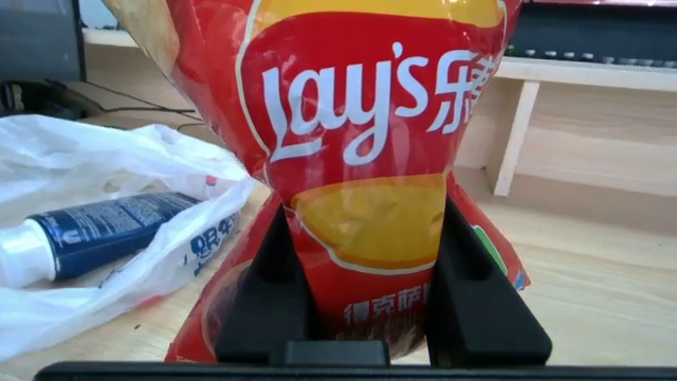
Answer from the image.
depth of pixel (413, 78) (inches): 2.5
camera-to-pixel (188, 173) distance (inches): 18.0
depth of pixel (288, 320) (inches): 2.7
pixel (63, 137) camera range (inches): 16.4
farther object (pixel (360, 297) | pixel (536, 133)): pixel (536, 133)
